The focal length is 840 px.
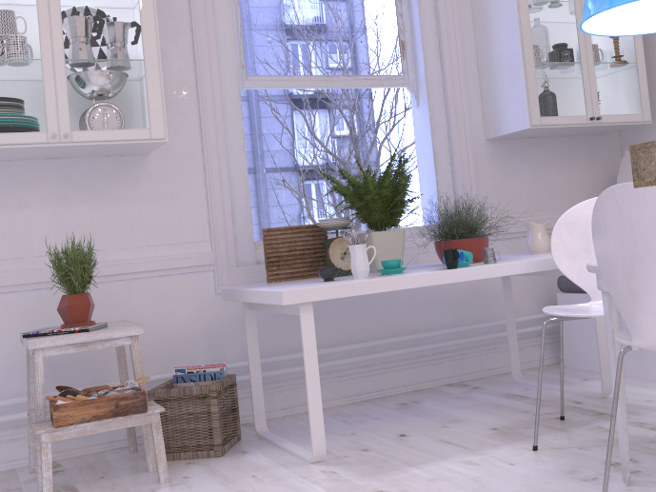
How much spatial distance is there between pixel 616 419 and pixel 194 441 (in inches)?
63.5

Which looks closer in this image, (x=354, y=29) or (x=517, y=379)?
(x=517, y=379)

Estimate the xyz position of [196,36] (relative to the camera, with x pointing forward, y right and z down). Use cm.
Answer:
(386, -60, -96)

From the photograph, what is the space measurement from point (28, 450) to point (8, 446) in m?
0.08

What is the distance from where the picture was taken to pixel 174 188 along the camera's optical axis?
12.5 feet

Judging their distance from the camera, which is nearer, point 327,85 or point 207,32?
point 207,32

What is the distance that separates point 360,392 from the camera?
4.11 metres

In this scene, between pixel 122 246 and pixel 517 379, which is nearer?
pixel 122 246

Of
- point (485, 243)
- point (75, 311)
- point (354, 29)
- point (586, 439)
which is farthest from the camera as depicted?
point (354, 29)

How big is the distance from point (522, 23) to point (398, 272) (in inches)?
63.8

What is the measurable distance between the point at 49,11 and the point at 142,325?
1.25 meters

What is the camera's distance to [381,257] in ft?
11.7

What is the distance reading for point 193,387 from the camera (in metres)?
3.28

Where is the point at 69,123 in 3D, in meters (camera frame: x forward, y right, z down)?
(3.27, -0.98, -0.47)

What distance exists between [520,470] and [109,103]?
2.04 meters

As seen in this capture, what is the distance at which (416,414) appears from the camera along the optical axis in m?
3.64

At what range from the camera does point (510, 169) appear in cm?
454

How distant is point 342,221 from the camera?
11.8ft

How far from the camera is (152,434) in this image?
2999mm

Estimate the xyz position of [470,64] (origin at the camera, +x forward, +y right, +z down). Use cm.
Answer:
(446, 77, -98)

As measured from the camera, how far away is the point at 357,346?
4071 millimetres

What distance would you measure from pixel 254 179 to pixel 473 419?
443 cm

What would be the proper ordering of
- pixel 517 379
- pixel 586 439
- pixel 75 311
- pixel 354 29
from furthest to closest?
pixel 354 29
pixel 517 379
pixel 75 311
pixel 586 439
